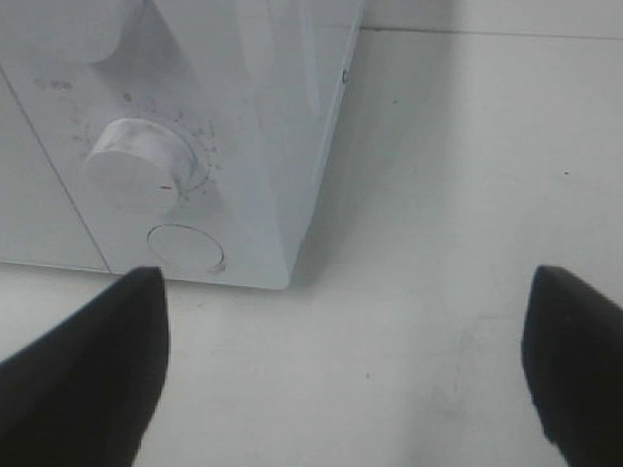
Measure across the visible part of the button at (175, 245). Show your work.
True size ≈ 3.8 cm
Opposite edges: (149, 233), (223, 266)
Size in pixels = sqrt((223 - 149)^2 + (266 - 233)^2) = 81 px
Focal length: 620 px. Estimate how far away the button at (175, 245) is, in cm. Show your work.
Depth = focal length * true size / size in pixels = 620 * 3.8 / 81 = 29.1 cm
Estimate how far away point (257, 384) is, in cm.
28.8
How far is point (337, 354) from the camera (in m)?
0.297
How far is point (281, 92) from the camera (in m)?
0.256
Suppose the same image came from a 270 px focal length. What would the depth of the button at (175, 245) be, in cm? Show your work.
Depth = focal length * true size / size in pixels = 270 * 3.8 / 81 = 12.7 cm
